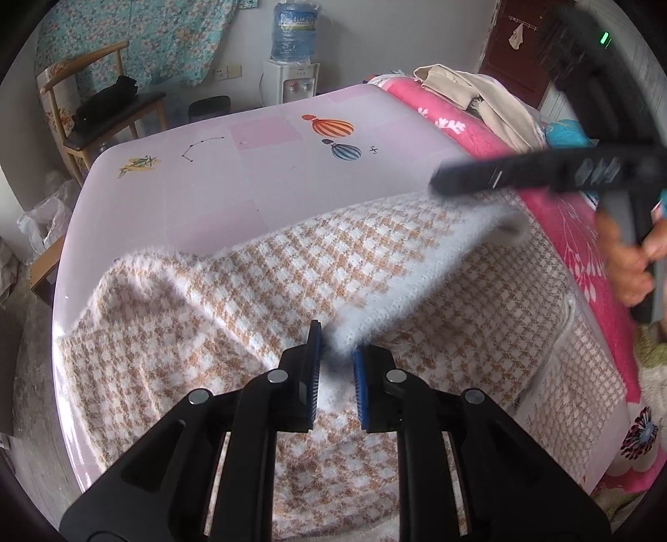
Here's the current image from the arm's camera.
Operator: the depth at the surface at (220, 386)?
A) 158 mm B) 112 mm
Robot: B
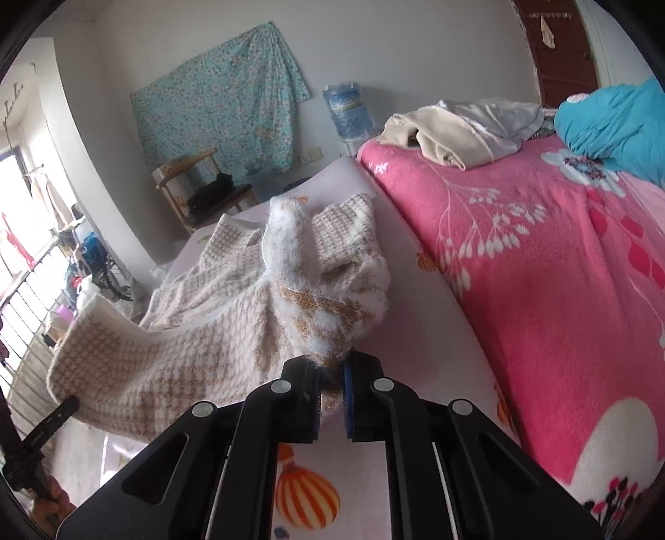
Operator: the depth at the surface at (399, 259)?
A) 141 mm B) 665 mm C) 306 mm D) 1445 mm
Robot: C
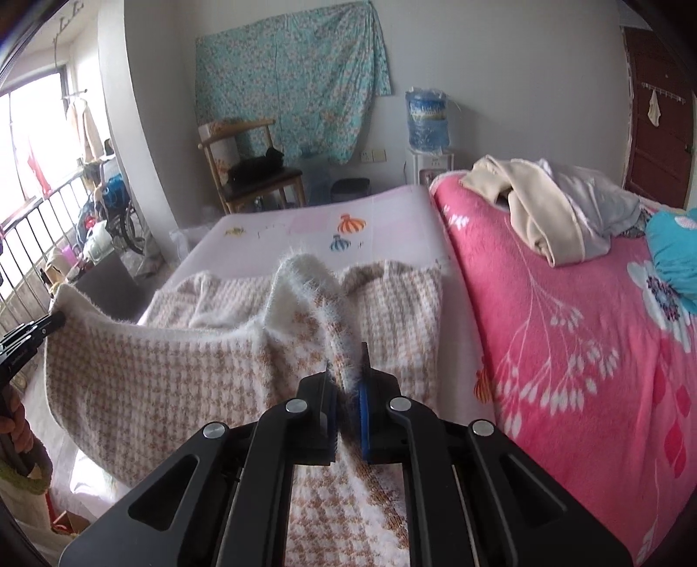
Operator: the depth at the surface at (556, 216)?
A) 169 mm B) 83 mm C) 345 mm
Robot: C
